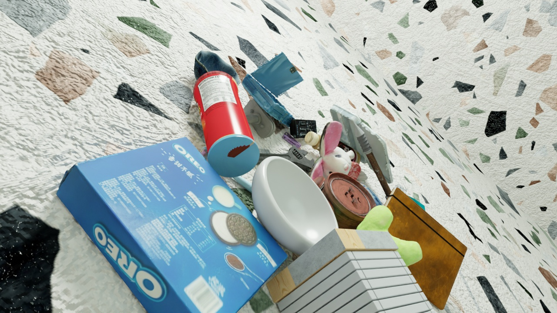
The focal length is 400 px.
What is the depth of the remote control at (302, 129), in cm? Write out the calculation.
Edges: (289, 129), (316, 129)
True size parallel to the image plane ~ 6.8 cm
Size in the image = 316 - 289 = 27 px
Depth = focal length * true size / size in the image = 400 * 6.8 / 27 = 100.7 cm
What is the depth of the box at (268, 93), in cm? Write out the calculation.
Edges: (246, 75), (288, 126)
True size parallel to the image plane ~ 14.7 cm
Size in the image = sqrt((288 - 246)**2 + (126 - 75)**2) = 66 px
Depth = focal length * true size / size in the image = 400 * 14.7 / 66 = 89.1 cm
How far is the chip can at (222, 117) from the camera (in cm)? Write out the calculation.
Edges: (205, 73), (240, 175)
True size parallel to the image plane ~ 18.9 cm
Size in the image = sqrt((240 - 205)**2 + (175 - 73)**2) = 108 px
Depth = focal length * true size / size in the image = 400 * 18.9 / 108 = 70.0 cm
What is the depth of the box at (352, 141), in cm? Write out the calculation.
Edges: (330, 110), (391, 166)
True size parallel to the image plane ~ 21.3 cm
Size in the image = sqrt((391 - 330)**2 + (166 - 110)**2) = 83 px
Depth = focal length * true size / size in the image = 400 * 21.3 / 83 = 102.7 cm
